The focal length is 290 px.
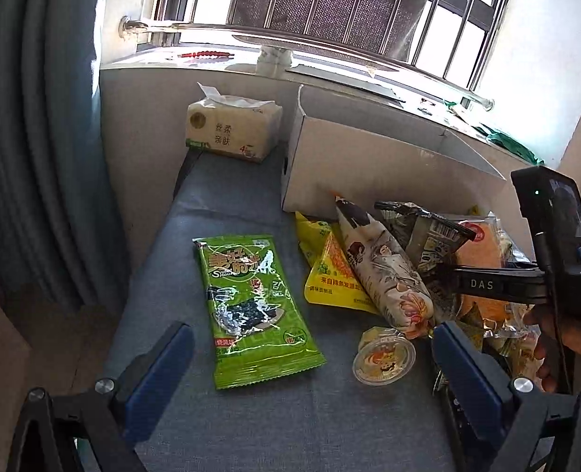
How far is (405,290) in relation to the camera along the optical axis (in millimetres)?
213

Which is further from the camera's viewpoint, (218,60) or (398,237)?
(218,60)

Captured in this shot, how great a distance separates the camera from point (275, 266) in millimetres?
256

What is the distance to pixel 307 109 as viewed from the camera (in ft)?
1.501

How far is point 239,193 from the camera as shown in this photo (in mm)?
361

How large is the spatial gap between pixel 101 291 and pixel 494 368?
757 mm

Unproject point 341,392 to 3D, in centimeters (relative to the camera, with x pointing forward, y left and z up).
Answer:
(18.9, -3.5, -11.5)

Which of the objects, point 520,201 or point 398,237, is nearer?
point 520,201

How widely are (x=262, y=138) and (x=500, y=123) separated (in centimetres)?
93.7

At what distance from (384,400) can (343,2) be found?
3.308 ft

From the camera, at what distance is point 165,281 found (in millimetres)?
235

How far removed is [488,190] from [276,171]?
0.306 metres

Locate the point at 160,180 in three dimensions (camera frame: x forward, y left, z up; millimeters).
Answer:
(583, 287, 121)

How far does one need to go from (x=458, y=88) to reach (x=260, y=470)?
1.162 meters

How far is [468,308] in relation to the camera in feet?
0.684

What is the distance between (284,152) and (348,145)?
211mm

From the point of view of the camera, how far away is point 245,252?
261mm

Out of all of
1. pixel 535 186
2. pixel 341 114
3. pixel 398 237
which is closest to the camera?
pixel 535 186

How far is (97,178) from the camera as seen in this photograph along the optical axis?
0.480m

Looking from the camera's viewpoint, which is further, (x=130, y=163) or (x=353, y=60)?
(x=353, y=60)

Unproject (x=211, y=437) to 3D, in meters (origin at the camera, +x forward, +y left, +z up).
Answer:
(0.146, 0.053, -0.127)

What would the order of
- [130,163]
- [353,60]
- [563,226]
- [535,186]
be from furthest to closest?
[353,60], [130,163], [535,186], [563,226]

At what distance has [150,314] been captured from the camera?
20.7 centimetres
